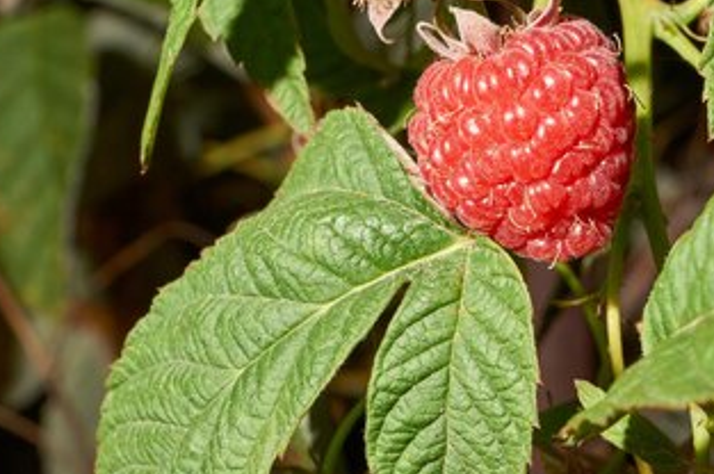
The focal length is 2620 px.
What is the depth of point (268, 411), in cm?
24.1
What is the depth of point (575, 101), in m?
0.234
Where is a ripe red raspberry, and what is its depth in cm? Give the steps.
Location: (528, 133)
Endpoints: (480, 17), (573, 256)
Size in the image = sqrt((573 - 480)**2 + (256 - 17)**2) = 256 px
Physical size ~ 2.3 cm
Distance = focal length * physical size / size in the image = 2620 * 2.3 / 256 = 23.5 cm
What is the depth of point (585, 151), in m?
0.234
